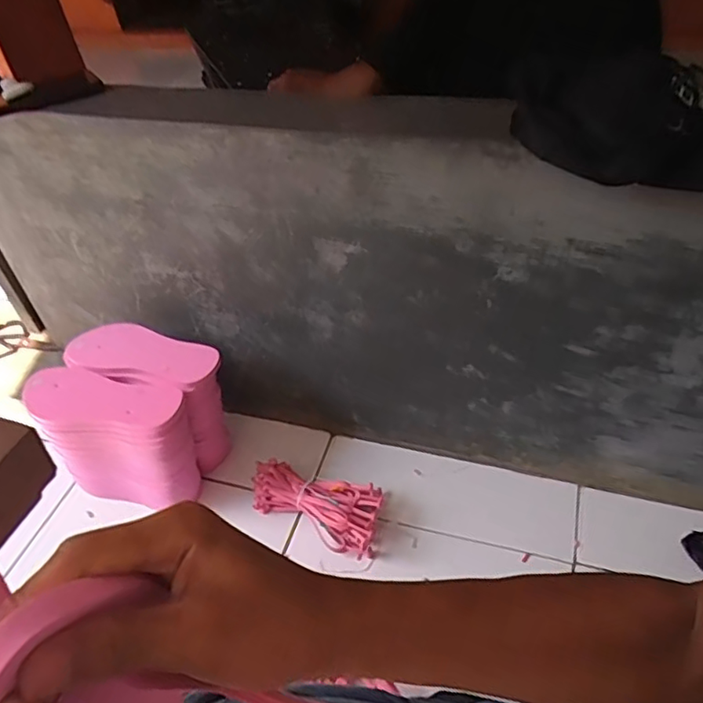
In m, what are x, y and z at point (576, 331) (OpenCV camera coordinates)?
(0.264, -0.024, 0.680)

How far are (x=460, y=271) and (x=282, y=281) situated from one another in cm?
25.0

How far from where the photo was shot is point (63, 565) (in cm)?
20.6

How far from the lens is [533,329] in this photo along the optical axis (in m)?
0.698

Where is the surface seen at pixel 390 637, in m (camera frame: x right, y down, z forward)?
(0.018, 0.131, 0.265)

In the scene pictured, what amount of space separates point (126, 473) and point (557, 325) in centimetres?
62.8

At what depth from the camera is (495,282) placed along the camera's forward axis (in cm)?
66.8

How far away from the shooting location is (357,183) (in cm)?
65.4

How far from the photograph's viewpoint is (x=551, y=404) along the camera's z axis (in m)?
0.777

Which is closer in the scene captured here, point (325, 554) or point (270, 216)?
point (270, 216)

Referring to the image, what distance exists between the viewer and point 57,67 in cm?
102.9

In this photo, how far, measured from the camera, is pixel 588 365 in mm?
709

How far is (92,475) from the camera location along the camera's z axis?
0.891 m

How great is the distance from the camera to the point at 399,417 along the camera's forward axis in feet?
2.935

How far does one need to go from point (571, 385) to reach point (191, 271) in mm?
548

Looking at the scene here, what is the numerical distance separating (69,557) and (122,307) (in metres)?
0.787

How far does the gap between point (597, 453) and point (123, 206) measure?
0.738 metres

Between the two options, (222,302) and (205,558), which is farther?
(222,302)

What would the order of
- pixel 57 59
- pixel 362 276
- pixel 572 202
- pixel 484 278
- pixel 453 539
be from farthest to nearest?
pixel 57 59, pixel 453 539, pixel 362 276, pixel 484 278, pixel 572 202

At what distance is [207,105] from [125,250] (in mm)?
249

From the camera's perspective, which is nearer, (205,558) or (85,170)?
(205,558)

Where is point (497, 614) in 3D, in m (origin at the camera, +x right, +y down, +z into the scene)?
(0.076, 0.136, 0.300)

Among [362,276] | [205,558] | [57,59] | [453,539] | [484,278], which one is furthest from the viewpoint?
[57,59]
